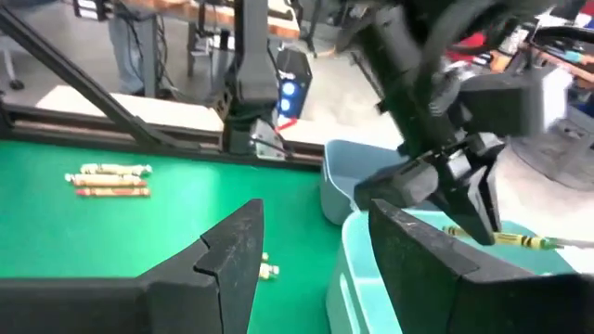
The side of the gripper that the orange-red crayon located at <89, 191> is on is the left.
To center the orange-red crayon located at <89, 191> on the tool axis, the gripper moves 29.5 centimetres left and 12.5 centimetres down.
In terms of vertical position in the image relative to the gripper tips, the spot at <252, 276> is further down.
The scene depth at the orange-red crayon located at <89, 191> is 41.2 centimetres.
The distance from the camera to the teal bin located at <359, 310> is 24.6 centimetres.
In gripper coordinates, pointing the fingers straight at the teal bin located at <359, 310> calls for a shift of 4.2 centimetres right and 14.3 centimetres down.
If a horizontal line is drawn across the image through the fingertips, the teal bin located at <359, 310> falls below it.
